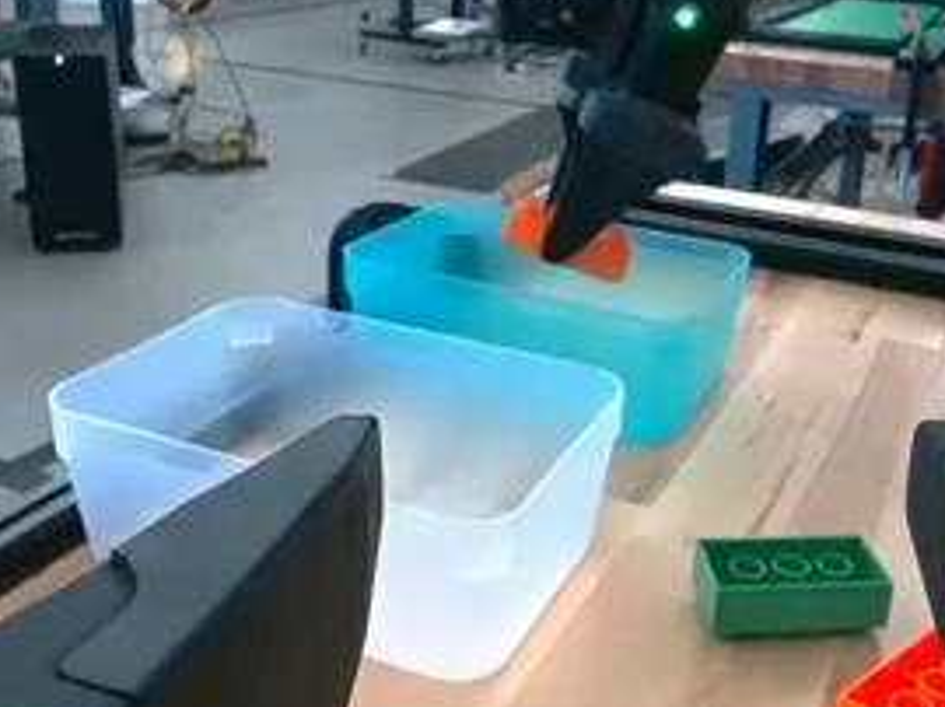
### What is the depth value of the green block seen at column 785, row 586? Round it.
15 inches

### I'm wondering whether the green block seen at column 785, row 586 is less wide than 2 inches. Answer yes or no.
Yes

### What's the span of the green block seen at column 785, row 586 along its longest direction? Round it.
3 inches

